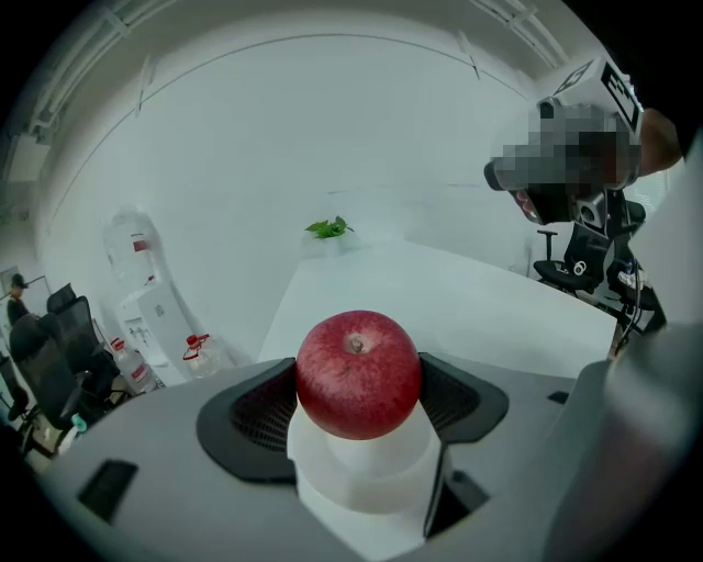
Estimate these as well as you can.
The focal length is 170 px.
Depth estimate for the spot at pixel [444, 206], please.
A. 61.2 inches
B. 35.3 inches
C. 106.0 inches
B
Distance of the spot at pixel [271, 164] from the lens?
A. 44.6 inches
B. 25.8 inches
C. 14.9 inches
B
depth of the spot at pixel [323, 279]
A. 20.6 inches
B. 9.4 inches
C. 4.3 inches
A
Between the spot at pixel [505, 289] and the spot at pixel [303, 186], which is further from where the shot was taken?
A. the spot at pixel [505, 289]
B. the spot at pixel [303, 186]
B
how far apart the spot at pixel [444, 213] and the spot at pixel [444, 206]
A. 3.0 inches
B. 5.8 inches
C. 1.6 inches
C
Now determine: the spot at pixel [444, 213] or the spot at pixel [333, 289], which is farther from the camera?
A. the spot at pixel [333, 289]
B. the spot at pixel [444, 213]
B
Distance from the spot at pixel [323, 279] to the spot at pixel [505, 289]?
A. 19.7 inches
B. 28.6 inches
A
